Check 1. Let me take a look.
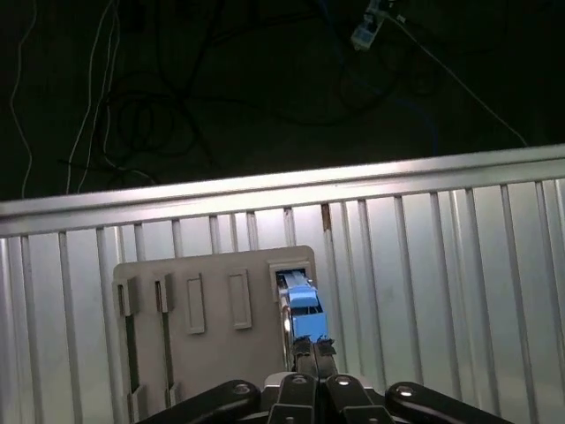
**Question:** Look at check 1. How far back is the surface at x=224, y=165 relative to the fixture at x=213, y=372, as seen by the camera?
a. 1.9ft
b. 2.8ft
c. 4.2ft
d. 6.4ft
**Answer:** b

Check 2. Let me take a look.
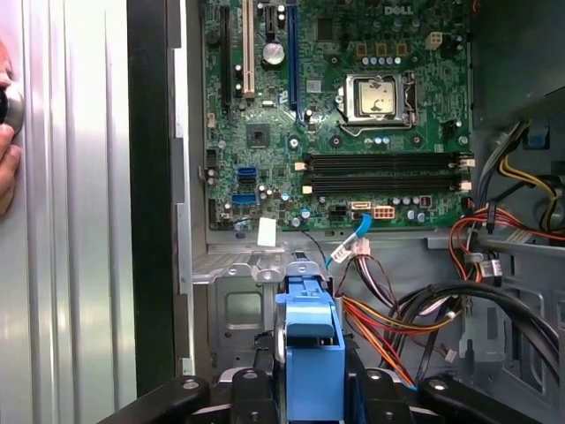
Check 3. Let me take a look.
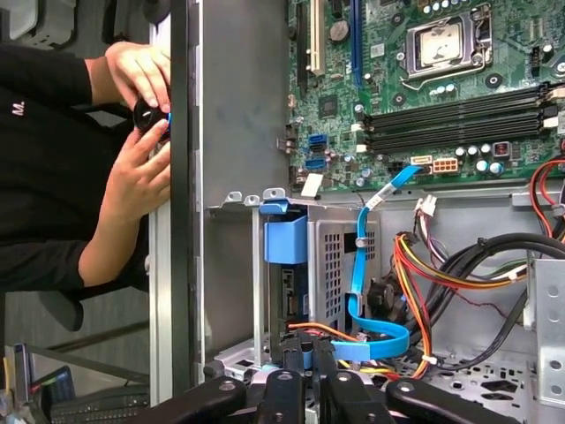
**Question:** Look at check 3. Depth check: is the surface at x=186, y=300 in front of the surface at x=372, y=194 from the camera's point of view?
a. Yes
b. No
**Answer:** a

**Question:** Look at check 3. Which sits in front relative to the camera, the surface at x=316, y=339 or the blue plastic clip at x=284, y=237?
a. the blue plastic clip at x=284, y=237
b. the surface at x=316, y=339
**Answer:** b

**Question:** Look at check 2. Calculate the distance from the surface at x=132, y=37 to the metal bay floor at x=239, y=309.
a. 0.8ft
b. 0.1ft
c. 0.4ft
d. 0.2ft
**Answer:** a

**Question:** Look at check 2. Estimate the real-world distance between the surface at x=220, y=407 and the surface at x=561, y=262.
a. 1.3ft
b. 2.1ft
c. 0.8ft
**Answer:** c

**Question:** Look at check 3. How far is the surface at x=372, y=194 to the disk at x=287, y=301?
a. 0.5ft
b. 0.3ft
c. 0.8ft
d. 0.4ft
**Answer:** a

